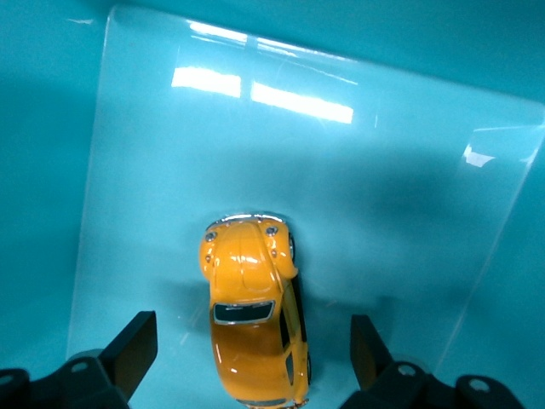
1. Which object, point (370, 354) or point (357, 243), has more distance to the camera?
Point (357, 243)
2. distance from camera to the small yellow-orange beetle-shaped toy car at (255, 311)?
15.4 centimeters
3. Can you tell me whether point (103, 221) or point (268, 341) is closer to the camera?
Point (268, 341)
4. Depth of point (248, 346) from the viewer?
15.4 centimeters
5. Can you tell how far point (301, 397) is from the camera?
17.0 centimeters
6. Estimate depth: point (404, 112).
15.9 centimeters
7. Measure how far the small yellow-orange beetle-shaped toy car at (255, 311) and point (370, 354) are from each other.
5.7 centimeters
